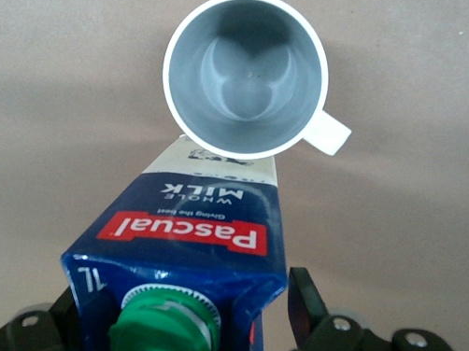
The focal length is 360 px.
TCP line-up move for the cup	3.1 centimetres right, 11.3 centimetres up
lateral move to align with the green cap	0.5 centimetres left
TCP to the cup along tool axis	11.9 centimetres
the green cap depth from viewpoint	10.0 centimetres
